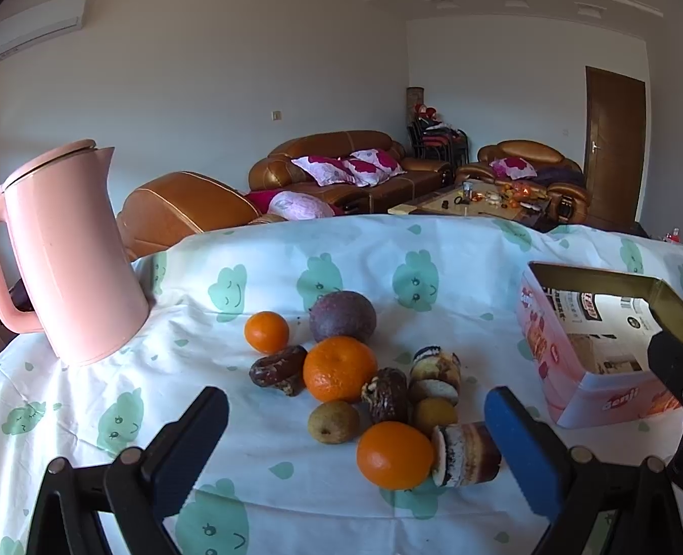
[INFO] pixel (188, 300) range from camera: 1.0 ft
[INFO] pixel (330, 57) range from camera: 9.2 ft
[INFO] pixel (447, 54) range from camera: 11.3 ft
